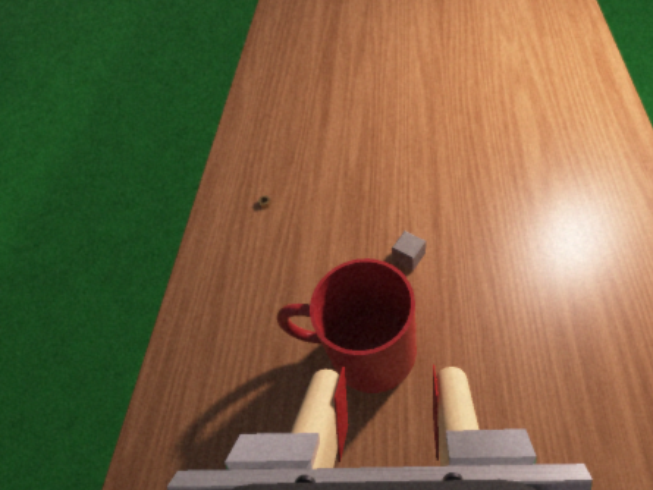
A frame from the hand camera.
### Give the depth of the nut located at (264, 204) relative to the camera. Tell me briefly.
53 centimetres from the camera.

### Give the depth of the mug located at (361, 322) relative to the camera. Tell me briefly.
43 centimetres from the camera.

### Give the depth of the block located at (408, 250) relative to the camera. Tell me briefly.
44 centimetres from the camera.

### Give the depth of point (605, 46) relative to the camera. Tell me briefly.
59 centimetres from the camera.

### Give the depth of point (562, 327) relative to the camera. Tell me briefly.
39 centimetres from the camera.

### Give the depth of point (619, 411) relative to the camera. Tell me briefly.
34 centimetres from the camera.

